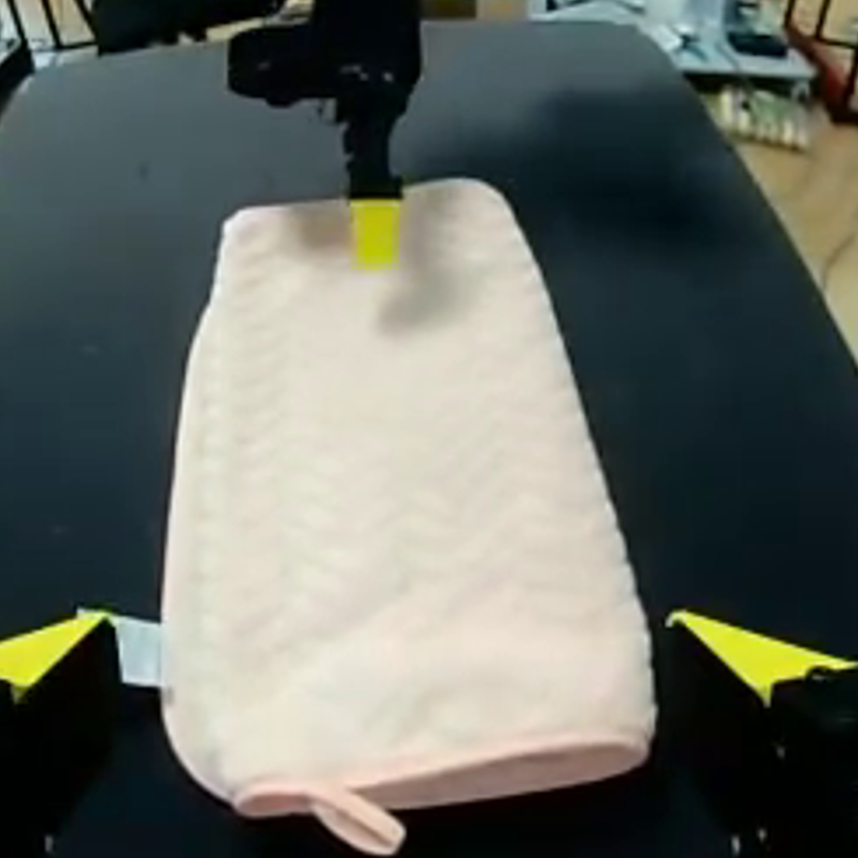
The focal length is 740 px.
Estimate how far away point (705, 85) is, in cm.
194.7
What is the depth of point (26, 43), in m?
2.293
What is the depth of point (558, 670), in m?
0.250
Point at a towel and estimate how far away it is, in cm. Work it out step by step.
Pixel: (407, 460)
Opposite edges: (164, 553), (608, 488)
Apparent size = √((608 − 164)² + (553 − 488)²) = 449 px
Physical size ≈ 20.3 cm
Depth = focal length × physical size ÷ apparent size = 740 × 20.3 ÷ 449 = 33.5 cm
